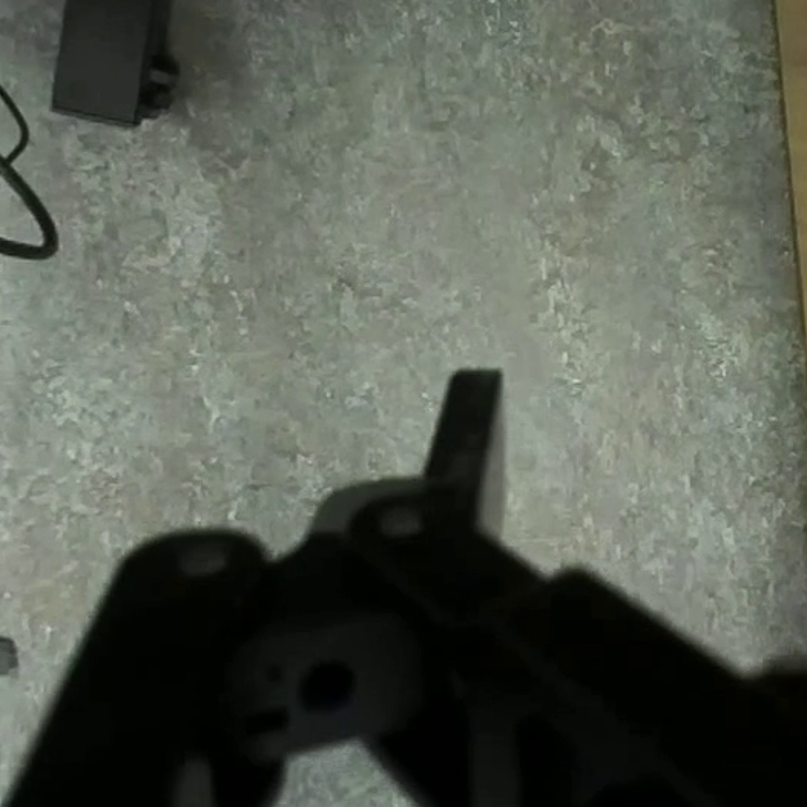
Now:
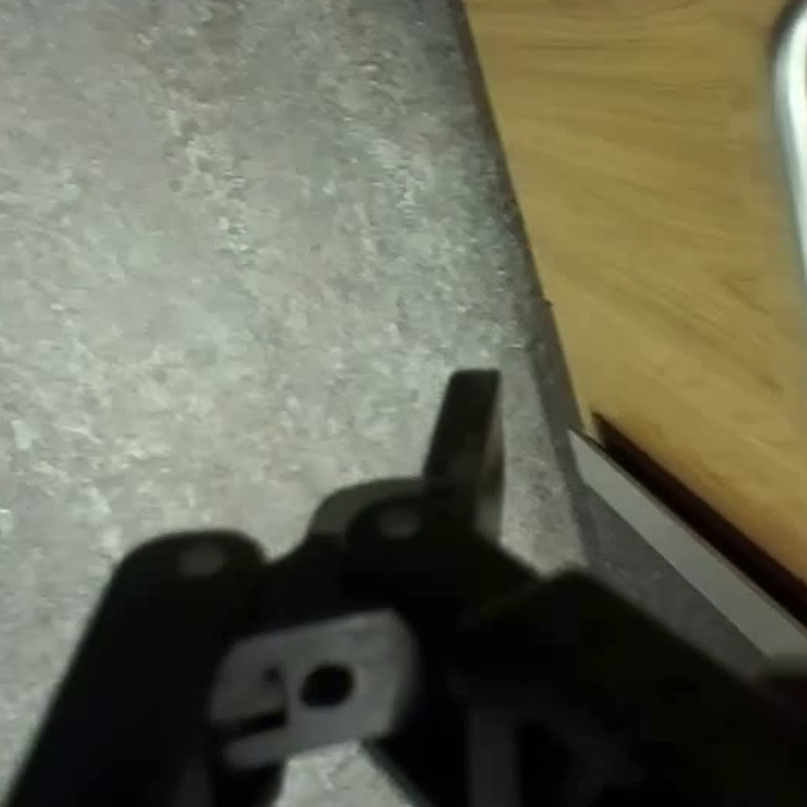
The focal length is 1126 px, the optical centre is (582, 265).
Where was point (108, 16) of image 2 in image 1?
[512, 176]
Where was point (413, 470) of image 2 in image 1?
[676, 607]
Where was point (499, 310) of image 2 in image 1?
[785, 487]
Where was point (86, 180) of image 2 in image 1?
[468, 300]
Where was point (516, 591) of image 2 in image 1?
on the gripper
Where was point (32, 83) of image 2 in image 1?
[446, 219]
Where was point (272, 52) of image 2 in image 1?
[632, 225]
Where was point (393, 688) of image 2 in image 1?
on the gripper
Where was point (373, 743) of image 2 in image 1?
on the gripper
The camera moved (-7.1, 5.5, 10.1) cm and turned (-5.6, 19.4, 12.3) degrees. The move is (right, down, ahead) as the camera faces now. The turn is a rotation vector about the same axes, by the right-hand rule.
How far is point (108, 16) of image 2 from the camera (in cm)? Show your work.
Match in image 1: (512, 176)
Lens distortion: small
With the camera's turn undone = (512, 176) rotated by (5.6, -19.4, -12.3) degrees = (72, 114)
Disparity in y = 114 - 16 = 98 px
Pixels from centre = 114 - 265 = -151 px
Depth = (focal length * move down - pixels from centre * move ahead) / disparity = (1126 * 5.5 - (-151) * 10.1) / 98 = (6193 - (-1525.1)) / 98 = 7718.1 / 98 = 78.8 cm
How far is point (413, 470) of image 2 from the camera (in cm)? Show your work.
Match in image 1: (676, 607)
Lens distortion: small
With the camera's turn undone = (676, 607) rotated by (5.6, -19.4, -12.3) degrees = (353, 509)
Disparity in x = 353 - 413 = -60 px
Pixels from centre = 353 - 582 = -229 px
Depth = (focal length * move right - pixels from centre * move ahead) / disparity = (1126 * (-7.1) - (-229) * 10.1) / (-60) = (-7994.6 - (-2312.9)) / (-60) = -5681.7 / (-60) = 94.7 cm
